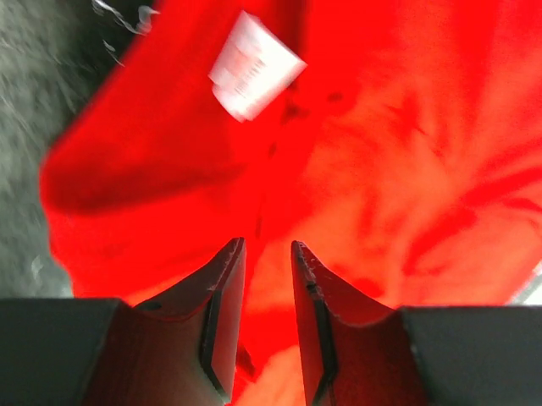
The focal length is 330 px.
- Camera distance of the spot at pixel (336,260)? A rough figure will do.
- Approximately 0.22 metres.
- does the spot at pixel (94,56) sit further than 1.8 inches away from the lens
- yes
